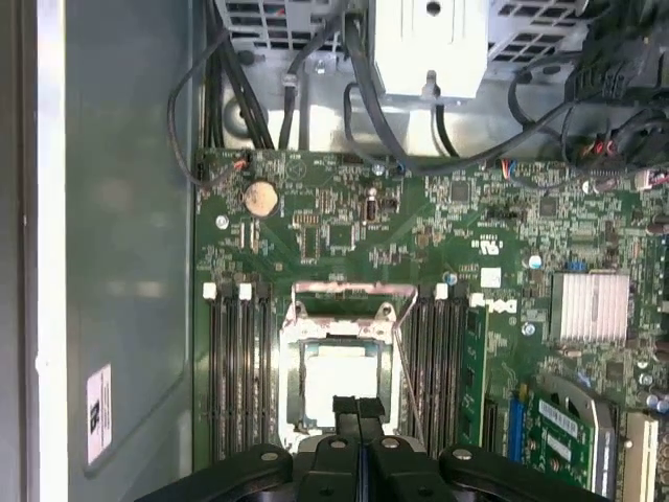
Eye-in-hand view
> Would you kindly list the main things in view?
In view are a green circuit board, a processor in a metal frame, memory slots, a finned heatsink, dark cables, a computer case and a black gripper.
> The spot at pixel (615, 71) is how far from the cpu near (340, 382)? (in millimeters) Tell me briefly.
Around 213 mm, point to point.
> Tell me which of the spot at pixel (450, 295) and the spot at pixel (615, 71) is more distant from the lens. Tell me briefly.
That would be the spot at pixel (450, 295).
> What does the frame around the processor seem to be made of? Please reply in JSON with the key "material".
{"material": "metal"}
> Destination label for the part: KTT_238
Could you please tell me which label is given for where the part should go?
The part should go to the place labelled KTT_238.
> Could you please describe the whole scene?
The photo looks down into an open computer case with a green circuit board inside. A black gripper reaches in from the bottom edge towards the processor area, and dark cables run across the top.
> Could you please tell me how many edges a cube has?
A cube has 12 edges.
